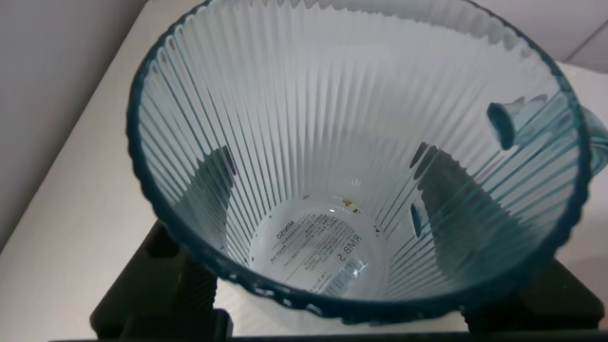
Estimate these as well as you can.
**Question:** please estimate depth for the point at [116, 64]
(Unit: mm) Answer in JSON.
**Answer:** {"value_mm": 244}

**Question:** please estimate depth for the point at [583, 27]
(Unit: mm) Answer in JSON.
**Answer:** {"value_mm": 248}

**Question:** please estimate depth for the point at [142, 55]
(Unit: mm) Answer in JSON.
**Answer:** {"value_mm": 248}

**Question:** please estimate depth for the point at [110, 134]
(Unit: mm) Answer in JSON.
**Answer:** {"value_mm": 217}

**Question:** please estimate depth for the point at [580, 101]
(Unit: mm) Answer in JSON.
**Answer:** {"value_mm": 235}

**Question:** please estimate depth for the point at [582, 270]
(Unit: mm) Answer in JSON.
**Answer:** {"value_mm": 180}

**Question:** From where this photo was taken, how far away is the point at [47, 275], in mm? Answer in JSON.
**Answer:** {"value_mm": 176}

